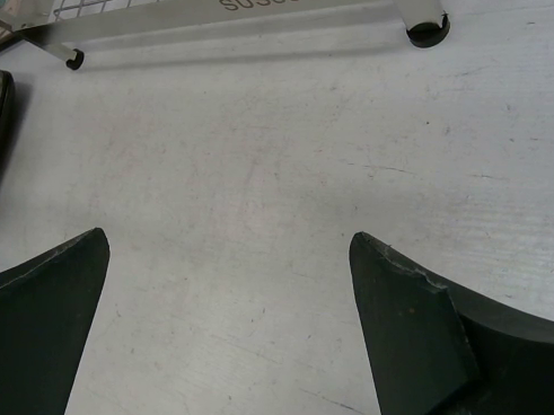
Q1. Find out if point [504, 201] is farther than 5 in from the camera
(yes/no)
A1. yes

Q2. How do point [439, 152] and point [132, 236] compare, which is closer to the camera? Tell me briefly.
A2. Point [439, 152], it seems.

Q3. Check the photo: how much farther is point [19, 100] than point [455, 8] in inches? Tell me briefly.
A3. Looks like 10 in.

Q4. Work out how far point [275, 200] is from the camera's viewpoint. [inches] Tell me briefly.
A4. I'd say 12 in.

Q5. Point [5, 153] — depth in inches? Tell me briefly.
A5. Depth: 20 in.

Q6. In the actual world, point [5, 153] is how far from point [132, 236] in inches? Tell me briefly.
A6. 11 in or so.

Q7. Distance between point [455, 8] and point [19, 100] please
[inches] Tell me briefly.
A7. 20 in or so.

